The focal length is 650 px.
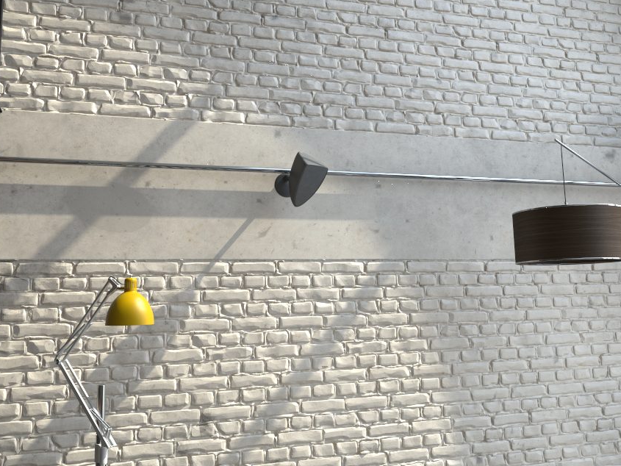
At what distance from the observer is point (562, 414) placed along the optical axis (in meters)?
4.17

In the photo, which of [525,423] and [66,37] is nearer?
[66,37]

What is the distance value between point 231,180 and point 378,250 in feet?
3.18

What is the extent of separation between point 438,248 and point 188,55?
189cm

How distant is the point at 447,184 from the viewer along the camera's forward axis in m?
4.09

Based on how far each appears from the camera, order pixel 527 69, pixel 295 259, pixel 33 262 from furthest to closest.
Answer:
1. pixel 527 69
2. pixel 295 259
3. pixel 33 262

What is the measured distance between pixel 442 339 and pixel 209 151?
5.87ft

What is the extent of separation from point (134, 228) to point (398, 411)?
1829mm

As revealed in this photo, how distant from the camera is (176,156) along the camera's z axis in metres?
3.59

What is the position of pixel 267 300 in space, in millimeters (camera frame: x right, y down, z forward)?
(-243, 375, 3668)

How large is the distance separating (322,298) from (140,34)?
5.97 ft

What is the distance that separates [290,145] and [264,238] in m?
0.57

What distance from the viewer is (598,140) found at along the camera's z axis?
4.49 m

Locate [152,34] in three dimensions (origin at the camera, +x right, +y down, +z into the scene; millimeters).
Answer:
(-893, -1119, 3620)

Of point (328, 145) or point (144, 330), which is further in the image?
point (328, 145)

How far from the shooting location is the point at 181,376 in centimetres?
349

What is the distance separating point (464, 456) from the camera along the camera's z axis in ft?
12.9

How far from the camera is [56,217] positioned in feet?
11.1

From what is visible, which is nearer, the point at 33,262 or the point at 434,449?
the point at 33,262

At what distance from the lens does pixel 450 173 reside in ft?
13.5

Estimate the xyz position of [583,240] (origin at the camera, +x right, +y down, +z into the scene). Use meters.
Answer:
(1.33, 0.04, 3.18)

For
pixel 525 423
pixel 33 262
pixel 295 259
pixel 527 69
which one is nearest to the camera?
pixel 33 262

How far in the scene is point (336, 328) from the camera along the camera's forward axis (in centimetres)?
377
